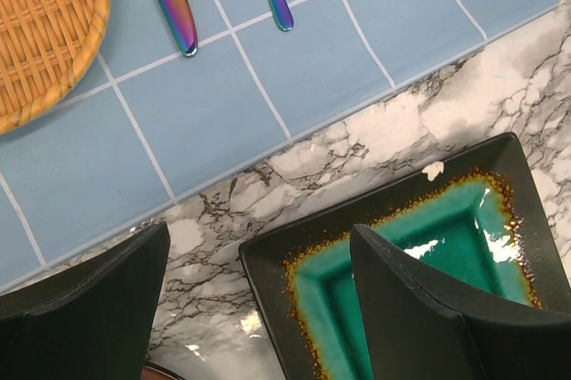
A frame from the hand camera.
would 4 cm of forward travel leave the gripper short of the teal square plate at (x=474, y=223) yep
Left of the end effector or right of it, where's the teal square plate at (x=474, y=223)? The answer is right.
